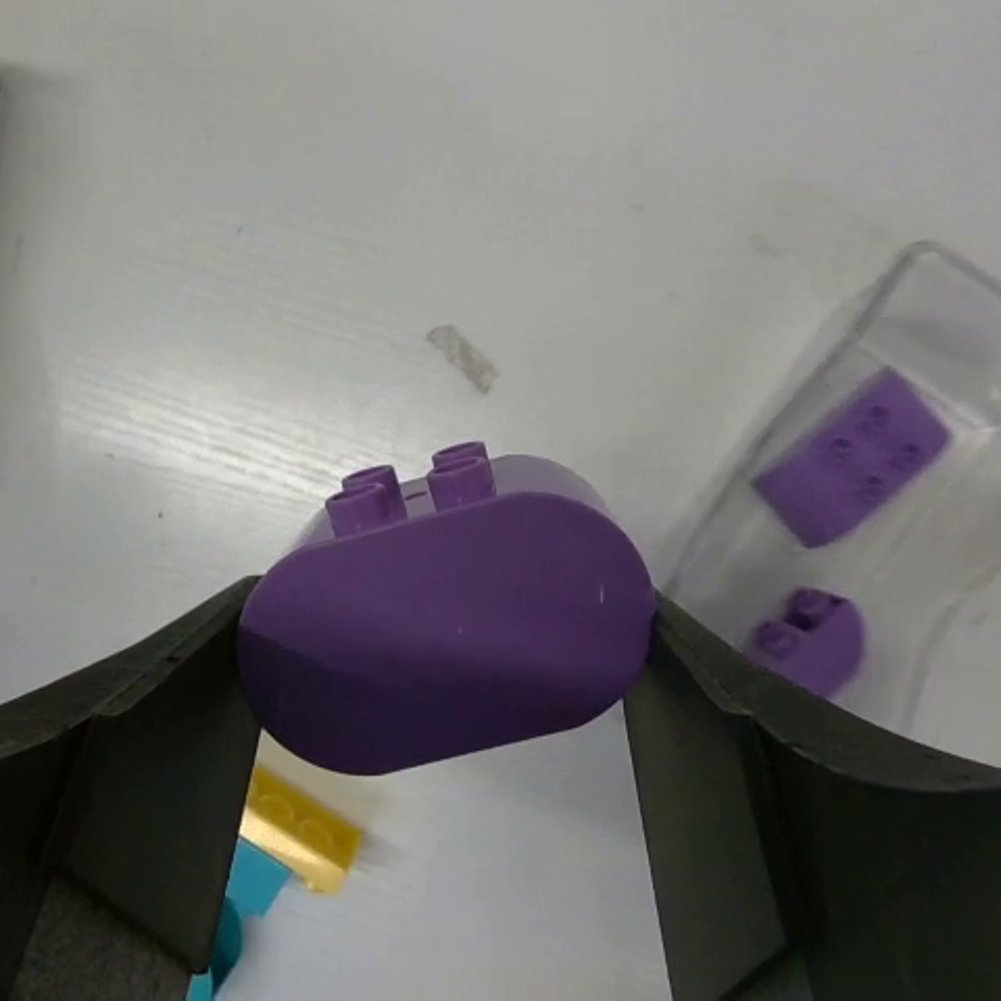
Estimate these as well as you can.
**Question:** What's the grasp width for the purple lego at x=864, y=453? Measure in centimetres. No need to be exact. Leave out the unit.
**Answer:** 3

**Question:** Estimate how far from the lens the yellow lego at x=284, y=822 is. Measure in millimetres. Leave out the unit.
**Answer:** 272

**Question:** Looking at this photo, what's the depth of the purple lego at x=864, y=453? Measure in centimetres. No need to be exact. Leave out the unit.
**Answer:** 27

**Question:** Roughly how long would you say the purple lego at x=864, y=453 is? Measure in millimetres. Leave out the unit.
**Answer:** 58

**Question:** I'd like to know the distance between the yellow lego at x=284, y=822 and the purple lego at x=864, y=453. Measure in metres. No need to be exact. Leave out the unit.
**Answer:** 0.23

